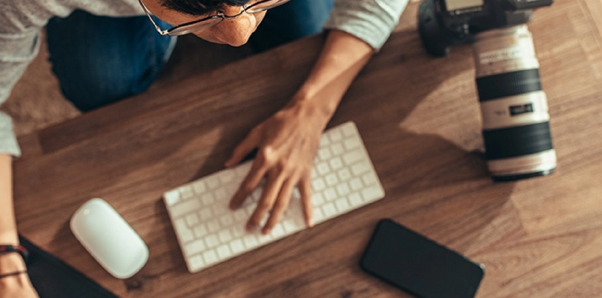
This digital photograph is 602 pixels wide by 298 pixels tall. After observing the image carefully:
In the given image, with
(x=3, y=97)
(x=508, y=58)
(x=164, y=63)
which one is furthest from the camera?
(x=164, y=63)

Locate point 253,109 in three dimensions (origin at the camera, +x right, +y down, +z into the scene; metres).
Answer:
(-0.07, -0.06, 0.83)

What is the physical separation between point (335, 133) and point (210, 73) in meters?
0.21

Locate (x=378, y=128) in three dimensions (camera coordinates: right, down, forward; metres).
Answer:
(0.12, -0.03, 0.81)

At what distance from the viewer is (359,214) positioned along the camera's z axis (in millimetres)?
790

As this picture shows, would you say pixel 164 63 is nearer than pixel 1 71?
No

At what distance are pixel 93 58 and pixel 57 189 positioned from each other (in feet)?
0.89

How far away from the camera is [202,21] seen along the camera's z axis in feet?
1.79

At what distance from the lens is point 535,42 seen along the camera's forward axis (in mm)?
818

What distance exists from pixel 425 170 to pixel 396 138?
63 millimetres

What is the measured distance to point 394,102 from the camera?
0.82m

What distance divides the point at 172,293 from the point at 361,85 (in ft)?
1.33

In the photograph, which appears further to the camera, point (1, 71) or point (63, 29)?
point (63, 29)

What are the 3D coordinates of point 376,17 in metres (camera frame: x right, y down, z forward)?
(0.11, -0.20, 0.81)

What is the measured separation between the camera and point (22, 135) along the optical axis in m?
0.83

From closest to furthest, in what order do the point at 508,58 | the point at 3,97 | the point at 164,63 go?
the point at 508,58 < the point at 3,97 < the point at 164,63

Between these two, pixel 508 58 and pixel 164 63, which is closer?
pixel 508 58

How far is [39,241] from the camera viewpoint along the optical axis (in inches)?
31.9

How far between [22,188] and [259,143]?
35cm

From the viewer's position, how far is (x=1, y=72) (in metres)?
0.81

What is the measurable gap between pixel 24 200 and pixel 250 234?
336 mm

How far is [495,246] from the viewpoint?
2.52ft

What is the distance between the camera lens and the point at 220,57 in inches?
46.7
